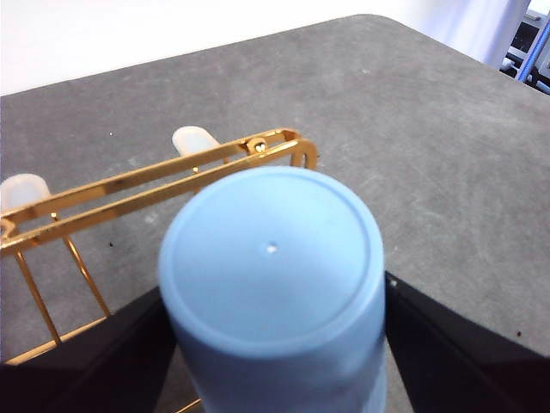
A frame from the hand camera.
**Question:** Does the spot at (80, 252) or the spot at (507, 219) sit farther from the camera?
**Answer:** The spot at (507, 219) sits farther back.

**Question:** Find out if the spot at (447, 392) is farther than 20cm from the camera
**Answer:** No

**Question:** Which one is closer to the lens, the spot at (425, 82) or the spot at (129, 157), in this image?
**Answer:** The spot at (129, 157) is closer.

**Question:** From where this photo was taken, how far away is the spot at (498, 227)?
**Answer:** 37.5cm from the camera.

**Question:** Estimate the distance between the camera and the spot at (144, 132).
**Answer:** Depth: 44.0cm.

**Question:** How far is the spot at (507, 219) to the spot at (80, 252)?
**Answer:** Around 39.2cm.

